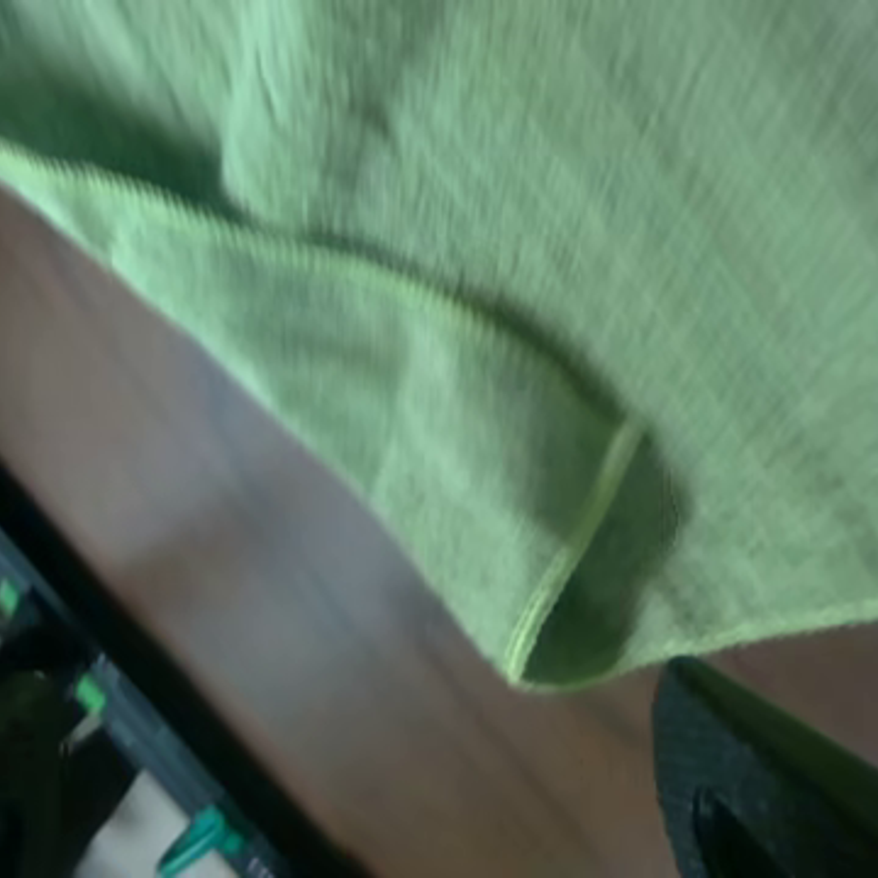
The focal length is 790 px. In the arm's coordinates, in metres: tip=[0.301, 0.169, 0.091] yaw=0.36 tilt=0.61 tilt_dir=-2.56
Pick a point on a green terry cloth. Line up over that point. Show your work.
Green terry cloth: pixel (652, 269)
Spot straight below the gripper: (624, 378)
Gap right in the picture ≈ 0.001 m
Gap up in the picture ≈ 0.025 m
Picture right, in the arm's axes = (cos(yaw), sin(yaw)) = (cos(0.36), sin(0.36)) = (0.936, 0.352)
Picture up, in the arm's axes = (-sin(yaw), cos(yaw)) = (-0.352, 0.936)
Move = gap right × picture right + gap up × picture up = 0.001 × (0.936, 0.352) + 0.025 × (-0.352, 0.936) = (-0.008, 0.024) m
Target = tip + move = (0.301, 0.169) + (-0.008, 0.024) = (0.293, 0.193) m
Distance to move = √((-0.008)² + 0.024²) = 0.025 m
Already lined up (within 0.02 m)? 0.025 ≥ 0.02, so no
